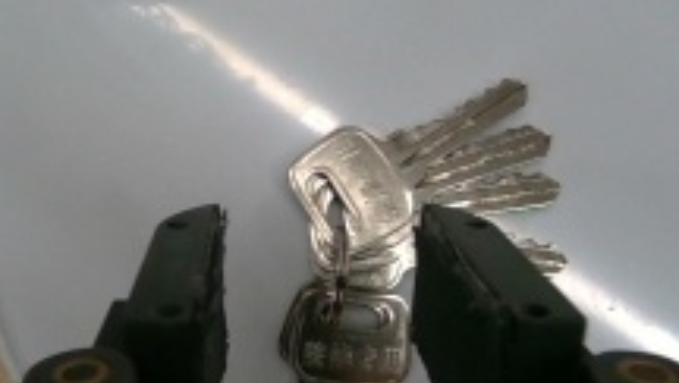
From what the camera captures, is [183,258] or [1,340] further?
[1,340]

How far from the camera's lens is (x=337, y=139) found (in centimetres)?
14.7

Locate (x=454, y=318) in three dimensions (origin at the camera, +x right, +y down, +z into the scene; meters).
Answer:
(0.015, 0.017, 0.090)

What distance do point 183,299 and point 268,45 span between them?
87mm

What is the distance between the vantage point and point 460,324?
0.087m

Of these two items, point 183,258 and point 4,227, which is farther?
point 4,227

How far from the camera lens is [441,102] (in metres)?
0.151

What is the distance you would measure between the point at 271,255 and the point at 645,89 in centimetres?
8.6

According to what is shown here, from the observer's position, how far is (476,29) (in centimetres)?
15.3

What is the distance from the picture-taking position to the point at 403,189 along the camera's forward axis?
144 mm

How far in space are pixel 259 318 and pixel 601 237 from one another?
0.073m

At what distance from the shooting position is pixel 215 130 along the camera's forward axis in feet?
0.486

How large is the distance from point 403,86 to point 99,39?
6.8 cm

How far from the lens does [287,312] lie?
143mm

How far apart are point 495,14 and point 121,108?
0.084 meters

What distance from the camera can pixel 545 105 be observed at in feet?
0.496

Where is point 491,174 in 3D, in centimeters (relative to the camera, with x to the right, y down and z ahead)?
(3.1, -0.3, 14.7)

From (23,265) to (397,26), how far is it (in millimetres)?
97

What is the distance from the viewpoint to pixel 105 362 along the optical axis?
7.0 cm

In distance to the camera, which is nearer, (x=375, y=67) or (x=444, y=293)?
(x=444, y=293)

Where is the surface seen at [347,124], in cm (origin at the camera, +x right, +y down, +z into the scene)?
(0.1, -1.4, 15.0)
